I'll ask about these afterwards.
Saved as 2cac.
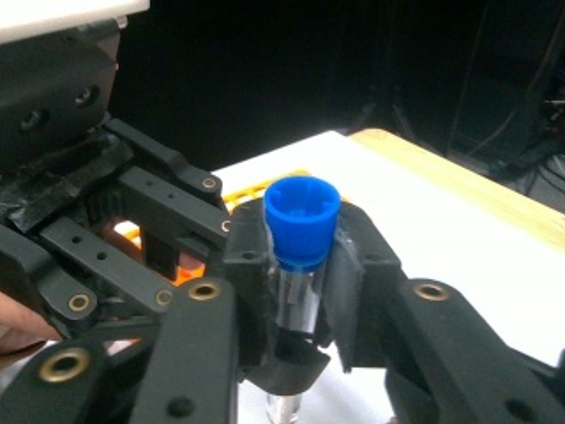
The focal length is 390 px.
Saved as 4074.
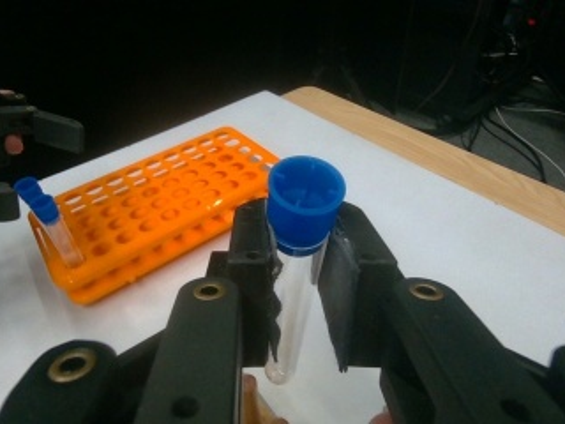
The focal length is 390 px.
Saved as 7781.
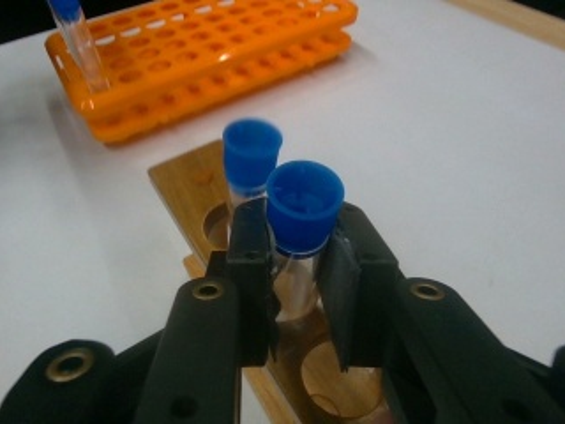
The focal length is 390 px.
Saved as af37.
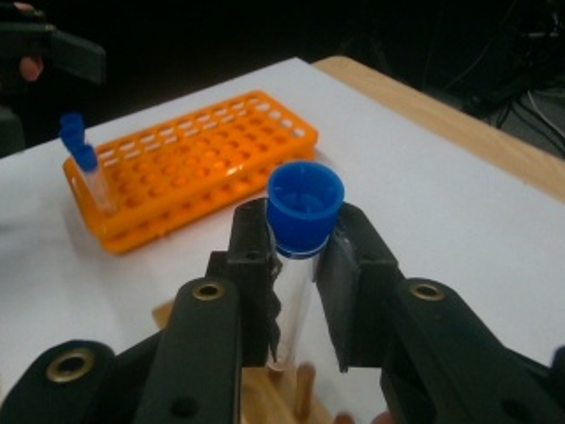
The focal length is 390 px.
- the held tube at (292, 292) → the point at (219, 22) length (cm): 126.7
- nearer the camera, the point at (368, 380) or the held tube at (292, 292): held tube at (292, 292)
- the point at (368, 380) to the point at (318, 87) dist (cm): 42.6
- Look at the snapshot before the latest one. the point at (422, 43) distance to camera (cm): 37.8
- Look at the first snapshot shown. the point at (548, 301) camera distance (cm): 35.3
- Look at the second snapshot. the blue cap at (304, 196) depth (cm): 7.4
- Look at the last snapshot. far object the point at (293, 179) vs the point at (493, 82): point at (493, 82)
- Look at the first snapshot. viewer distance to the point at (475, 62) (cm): 139.1
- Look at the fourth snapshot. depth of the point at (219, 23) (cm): 118.5
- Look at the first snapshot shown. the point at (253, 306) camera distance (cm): 7.6
